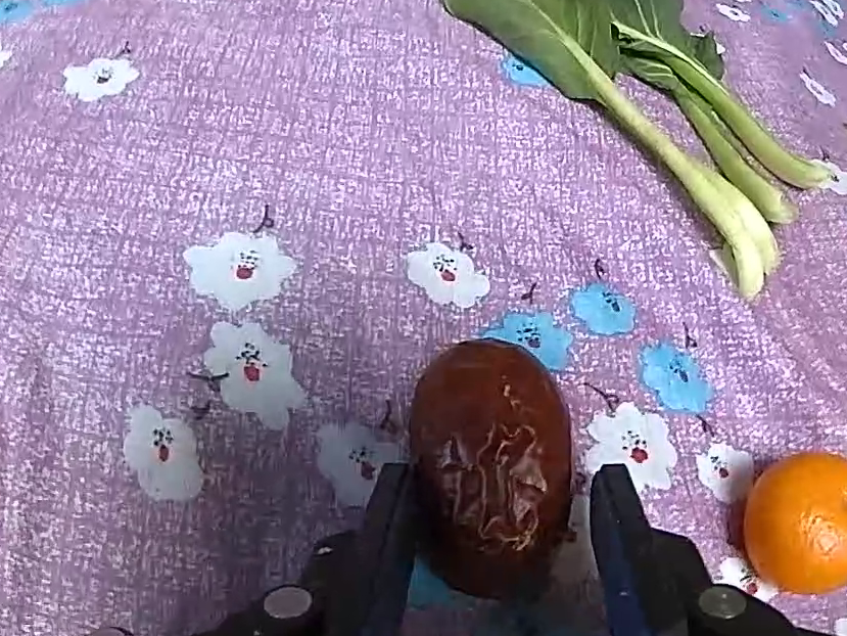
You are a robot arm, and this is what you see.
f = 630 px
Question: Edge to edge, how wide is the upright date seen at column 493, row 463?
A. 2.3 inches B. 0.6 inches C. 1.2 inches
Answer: C.

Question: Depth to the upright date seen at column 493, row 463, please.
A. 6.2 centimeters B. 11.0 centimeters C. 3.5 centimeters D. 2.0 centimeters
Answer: B.

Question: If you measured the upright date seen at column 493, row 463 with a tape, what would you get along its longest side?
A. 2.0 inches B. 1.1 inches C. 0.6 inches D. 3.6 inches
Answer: A.

